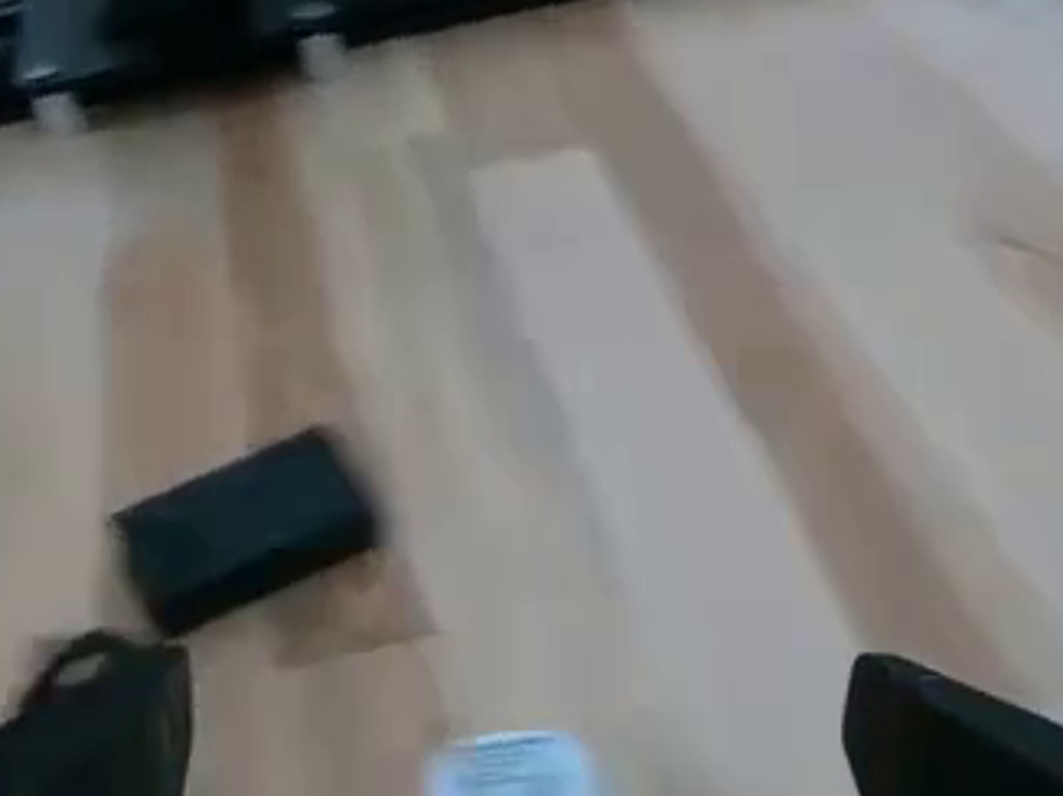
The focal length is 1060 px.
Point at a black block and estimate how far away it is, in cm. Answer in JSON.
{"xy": [262, 523], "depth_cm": 26.2}
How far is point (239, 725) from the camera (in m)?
0.244
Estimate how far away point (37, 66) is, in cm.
41.2
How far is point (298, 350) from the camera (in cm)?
32.5
